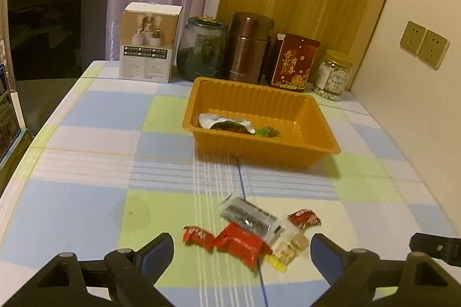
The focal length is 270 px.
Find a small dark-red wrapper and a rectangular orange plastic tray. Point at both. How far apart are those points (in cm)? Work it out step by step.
Small dark-red wrapper: at (196, 236), depth ≈ 32.0 cm
Rectangular orange plastic tray: at (294, 116), depth ≈ 60.5 cm
Offset in the image plane ≈ 27.3 cm
Depth offset = 60.5 - 32.0 = 28.5 cm
Total distance = √(offset in the image plane² + depth offset²) = √(27.3² + 28.5²) = 39.5 cm
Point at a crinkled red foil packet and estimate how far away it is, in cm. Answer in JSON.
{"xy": [304, 219], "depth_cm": 38.2}
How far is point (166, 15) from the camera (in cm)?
51.0
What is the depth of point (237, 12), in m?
0.611
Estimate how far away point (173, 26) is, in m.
0.531
